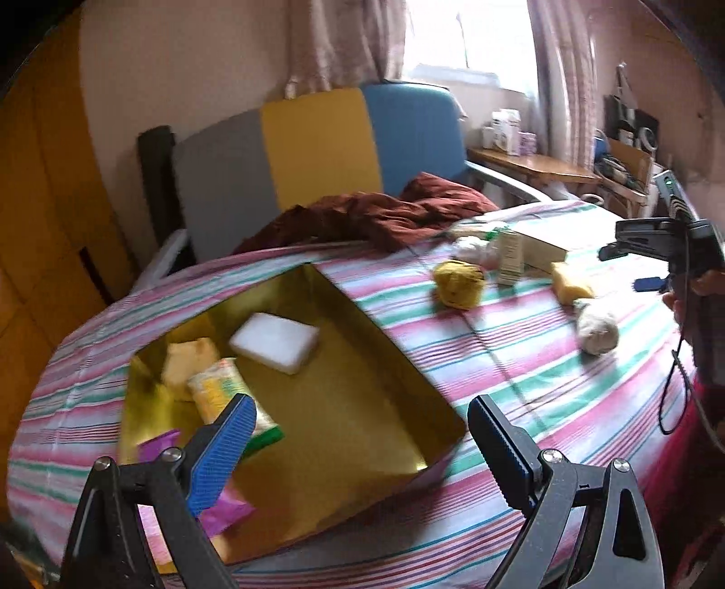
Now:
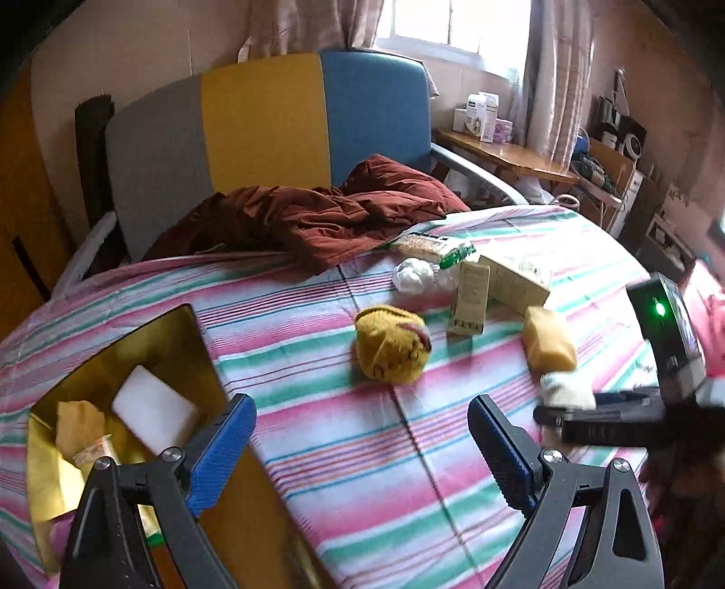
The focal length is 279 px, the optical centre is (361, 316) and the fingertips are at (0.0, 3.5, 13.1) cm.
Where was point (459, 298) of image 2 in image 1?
[501, 255]
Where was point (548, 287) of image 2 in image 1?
[565, 248]
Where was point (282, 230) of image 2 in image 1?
[367, 222]
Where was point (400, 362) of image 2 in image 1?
[467, 285]
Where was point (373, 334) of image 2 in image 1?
[446, 272]
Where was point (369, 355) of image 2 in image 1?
[444, 287]
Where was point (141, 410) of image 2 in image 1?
[264, 337]
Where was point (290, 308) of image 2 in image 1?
[381, 273]
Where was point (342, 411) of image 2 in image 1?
[429, 327]
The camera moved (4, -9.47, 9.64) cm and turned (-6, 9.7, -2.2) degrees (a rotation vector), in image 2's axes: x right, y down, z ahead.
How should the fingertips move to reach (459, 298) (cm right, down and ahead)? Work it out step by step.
Same point in image 1: (501, 255)
Lens distortion: too large to triangulate
Depth by eye ~ 25.7 cm
Right of the camera ~ 9.5 cm
Down from the camera ~ -1.8 cm
From the fingertips = (right, down, depth) - fingertips = (9.5, -1.8, 25.7) - (0.0, 3.5, 13.1) = (9.5, -5.3, 12.6) cm
Is that point where the fingertips would close? no
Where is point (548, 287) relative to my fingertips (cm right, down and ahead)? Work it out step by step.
Same point in image 1: (565, 248)
Lens distortion: too large to triangulate
Depth by eye ~ 26.8 cm
Right of the camera ~ 21.7 cm
Down from the camera ~ -3.4 cm
From the fingertips = (right, down, depth) - fingertips = (21.7, -3.4, 26.8) - (0.0, 3.5, 13.1) = (21.7, -6.9, 13.7) cm
Is that point where the fingertips would close? no
